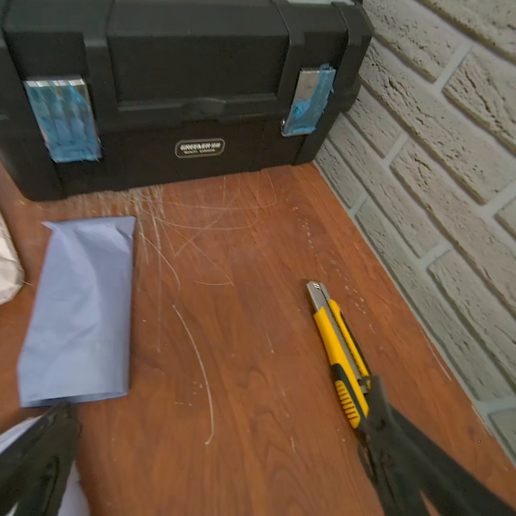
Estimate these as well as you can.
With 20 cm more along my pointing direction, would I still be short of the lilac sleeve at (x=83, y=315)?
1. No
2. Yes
1
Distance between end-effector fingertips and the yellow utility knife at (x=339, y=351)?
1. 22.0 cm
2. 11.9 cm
1
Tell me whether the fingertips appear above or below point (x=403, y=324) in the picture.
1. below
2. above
1
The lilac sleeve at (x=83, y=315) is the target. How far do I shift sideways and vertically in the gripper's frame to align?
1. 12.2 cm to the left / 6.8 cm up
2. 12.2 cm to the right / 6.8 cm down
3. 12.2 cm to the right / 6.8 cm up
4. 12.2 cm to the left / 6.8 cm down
4
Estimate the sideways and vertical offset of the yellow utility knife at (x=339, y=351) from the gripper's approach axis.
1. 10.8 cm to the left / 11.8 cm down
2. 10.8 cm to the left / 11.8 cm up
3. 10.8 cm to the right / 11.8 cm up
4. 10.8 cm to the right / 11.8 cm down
4
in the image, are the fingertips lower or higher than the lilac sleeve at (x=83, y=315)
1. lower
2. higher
1
